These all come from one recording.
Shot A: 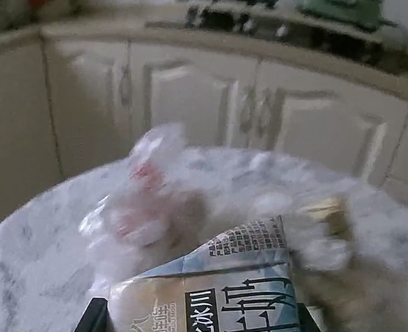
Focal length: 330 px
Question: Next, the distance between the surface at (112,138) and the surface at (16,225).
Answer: About 0.848 m

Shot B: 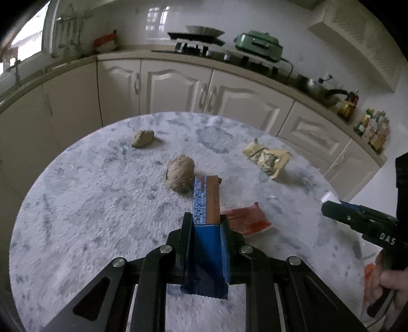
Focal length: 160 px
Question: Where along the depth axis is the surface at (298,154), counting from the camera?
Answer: About 0.297 m

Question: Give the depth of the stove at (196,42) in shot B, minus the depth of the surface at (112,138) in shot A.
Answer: -0.471 m

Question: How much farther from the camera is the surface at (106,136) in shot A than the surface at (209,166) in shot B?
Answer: 0.902 m

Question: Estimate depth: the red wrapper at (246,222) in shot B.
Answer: About 0.159 m

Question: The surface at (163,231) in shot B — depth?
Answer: About 0.143 m

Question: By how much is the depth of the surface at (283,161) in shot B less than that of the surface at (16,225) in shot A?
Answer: 0.078 m

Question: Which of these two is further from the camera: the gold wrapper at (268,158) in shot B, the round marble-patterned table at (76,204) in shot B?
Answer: The gold wrapper

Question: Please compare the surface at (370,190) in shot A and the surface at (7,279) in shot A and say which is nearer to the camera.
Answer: The surface at (7,279) in shot A

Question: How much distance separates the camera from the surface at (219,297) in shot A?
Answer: About 0.093 m

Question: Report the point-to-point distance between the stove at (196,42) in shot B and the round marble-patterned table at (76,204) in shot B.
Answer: About 0.907 m

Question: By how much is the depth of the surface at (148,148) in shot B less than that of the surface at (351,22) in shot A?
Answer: 0.533 m

